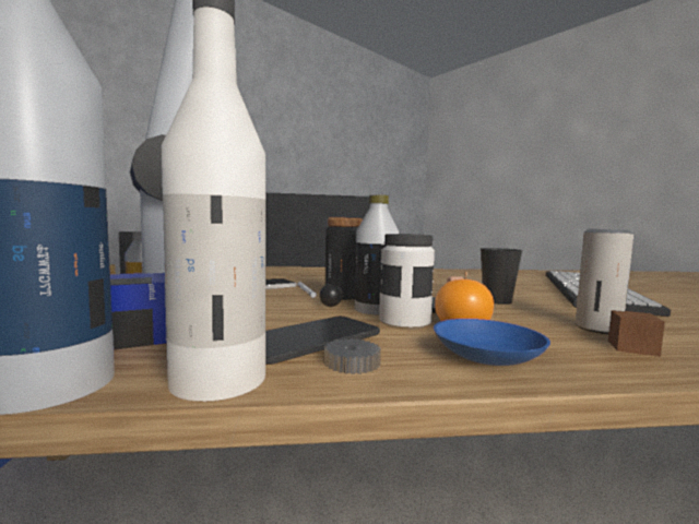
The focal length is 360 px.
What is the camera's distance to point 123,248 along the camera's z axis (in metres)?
2.162

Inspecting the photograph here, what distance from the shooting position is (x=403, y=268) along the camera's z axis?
444 millimetres

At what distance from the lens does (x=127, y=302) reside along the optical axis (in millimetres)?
361

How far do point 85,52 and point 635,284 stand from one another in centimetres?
274.9

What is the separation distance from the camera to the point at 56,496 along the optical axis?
1154 mm

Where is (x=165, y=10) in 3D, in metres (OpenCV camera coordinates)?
(-1.149, -1.572, 2.246)

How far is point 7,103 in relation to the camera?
0.731ft

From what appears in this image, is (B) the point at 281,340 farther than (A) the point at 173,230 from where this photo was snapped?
Yes

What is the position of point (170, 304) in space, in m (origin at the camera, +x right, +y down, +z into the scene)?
(-0.132, 0.031, 0.265)

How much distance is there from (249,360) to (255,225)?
0.105 metres

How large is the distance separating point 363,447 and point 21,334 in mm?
1425

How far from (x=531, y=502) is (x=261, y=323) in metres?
1.335

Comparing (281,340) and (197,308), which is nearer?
(197,308)

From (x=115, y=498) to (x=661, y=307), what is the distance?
5.032ft

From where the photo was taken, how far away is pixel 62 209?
0.246 m

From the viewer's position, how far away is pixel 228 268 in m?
0.260

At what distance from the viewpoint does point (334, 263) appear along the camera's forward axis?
61.7 cm

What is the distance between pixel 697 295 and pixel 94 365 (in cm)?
105.8

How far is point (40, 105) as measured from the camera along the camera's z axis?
0.232m

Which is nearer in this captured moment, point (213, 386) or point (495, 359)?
point (213, 386)

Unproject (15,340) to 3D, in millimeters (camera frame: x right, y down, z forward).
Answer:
(-220, 52, 237)
